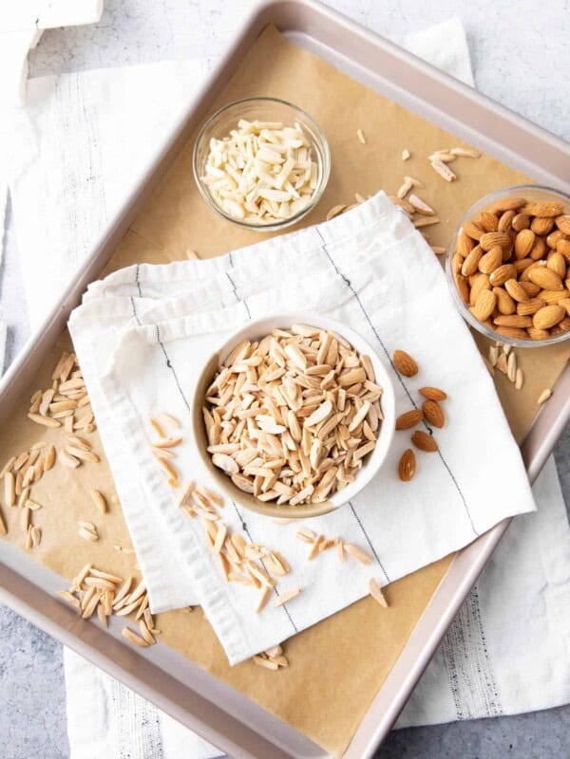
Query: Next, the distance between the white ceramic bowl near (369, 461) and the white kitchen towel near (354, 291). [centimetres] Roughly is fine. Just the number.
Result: 12
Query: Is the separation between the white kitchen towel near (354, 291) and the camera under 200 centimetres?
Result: Yes
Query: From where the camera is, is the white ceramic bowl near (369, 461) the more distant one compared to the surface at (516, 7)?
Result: No
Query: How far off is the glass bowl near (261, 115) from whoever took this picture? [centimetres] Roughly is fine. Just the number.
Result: 90
